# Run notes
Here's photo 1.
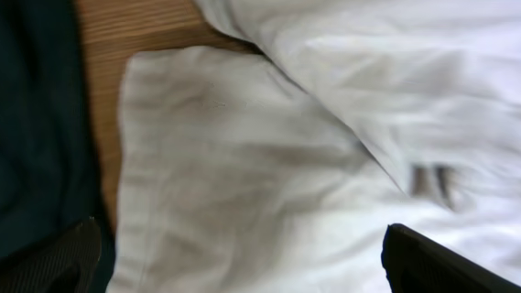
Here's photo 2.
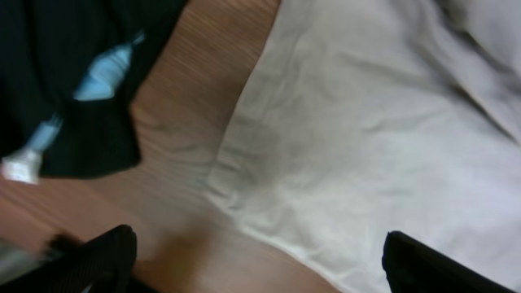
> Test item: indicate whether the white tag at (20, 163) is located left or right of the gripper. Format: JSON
{"result": "left"}
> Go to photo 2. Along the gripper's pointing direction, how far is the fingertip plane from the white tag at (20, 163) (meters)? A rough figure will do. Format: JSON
{"result_m": 0.18}
